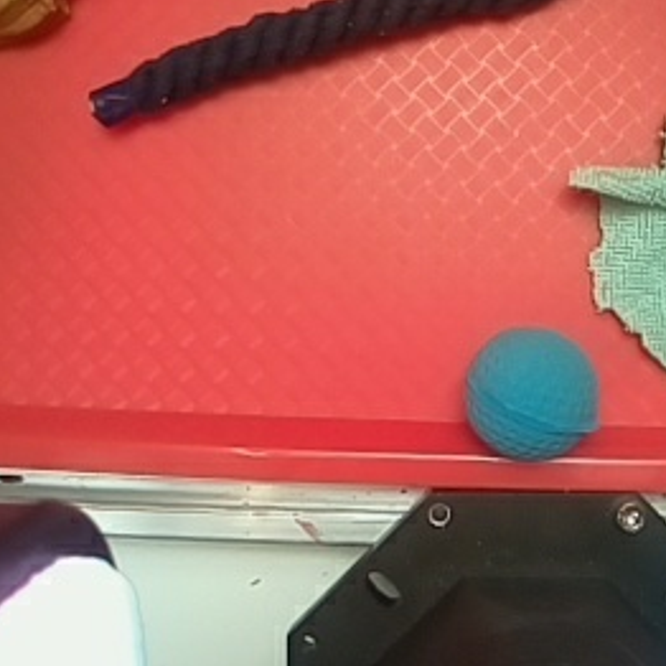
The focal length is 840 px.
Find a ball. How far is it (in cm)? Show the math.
Location: (532, 395)
Edge pixels: (466, 395), (598, 395)
Apparent size = 598 - 466 = 132 px
Physical size ≈ 4.0 cm
Distance from the camera = focal length * physical size / apparent size = 840 * 4.0 / 132 = 25.5 cm
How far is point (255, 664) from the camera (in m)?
0.280
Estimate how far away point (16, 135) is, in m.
0.294
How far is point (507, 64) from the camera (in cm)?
28.9
